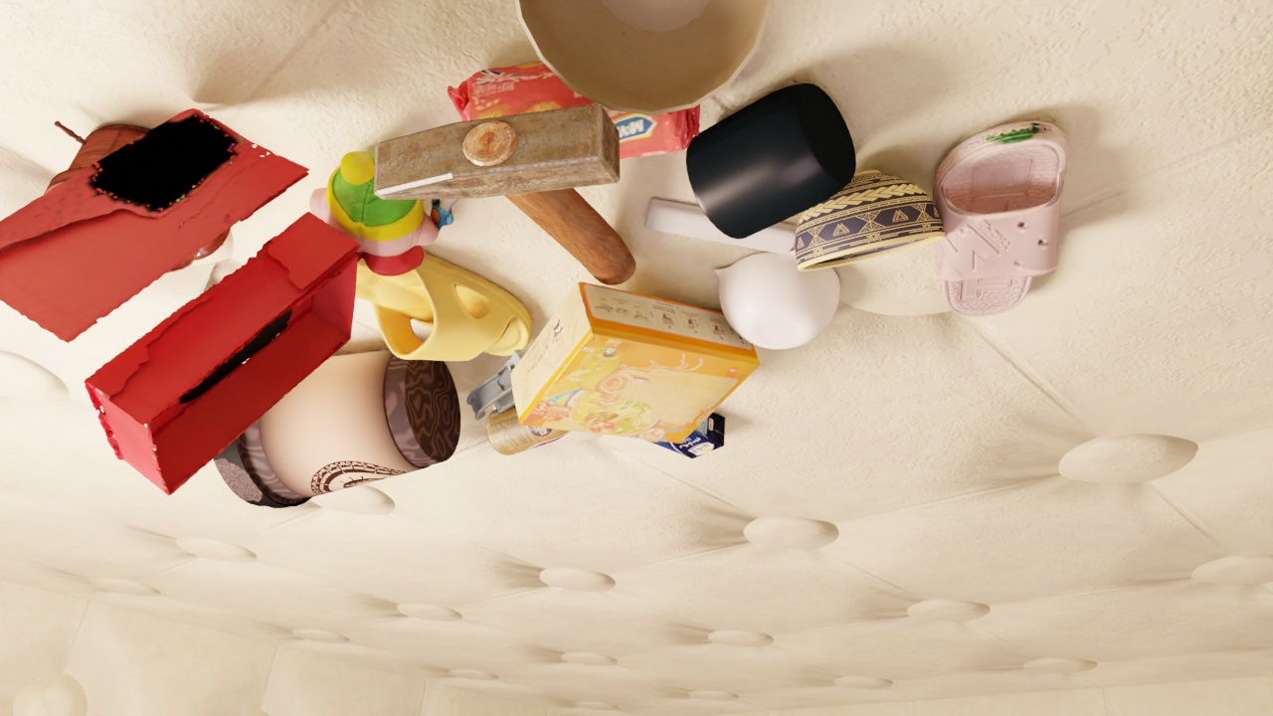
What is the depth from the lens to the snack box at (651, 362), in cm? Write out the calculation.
Opposite edges: (525, 350), (745, 380)
True span across the line of sight ≈ 21.6 cm
Span in the image = √((745 - 525)² + (380 - 350)²) = 222 px
Focal length ≈ 910 px
Distance from the camera = focal length · true span / span in the image = 910 · 21.6 / 222 = 88.5 cm
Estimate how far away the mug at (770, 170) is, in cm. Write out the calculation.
Opposite edges: (695, 196), (845, 121)
True span across the line of sight ≈ 12.3 cm
Span in the image = √((845 - 695)² + (196 - 121)²) = 168 px
Distance from the camera = focal length · true span / span in the image = 910 · 12.3 / 168 = 66.6 cm
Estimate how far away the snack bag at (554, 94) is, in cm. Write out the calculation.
Opposite edges: (447, 88), (688, 145)
True span across the line of sight ≈ 17.3 cm
Span in the image = √((688 - 447)² + (145 - 88)²) = 248 px
Distance from the camera = focal length · true span / span in the image = 910 · 17.3 / 248 = 63.5 cm
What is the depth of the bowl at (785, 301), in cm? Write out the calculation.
Opposite edges: (719, 299), (839, 299)
True span across the line of sight ≈ 11.2 cm
Span in the image = 839 - 719 = 120 px
Distance from the camera = focal length · true span / span in the image = 910 · 11.2 / 120 = 84.9 cm
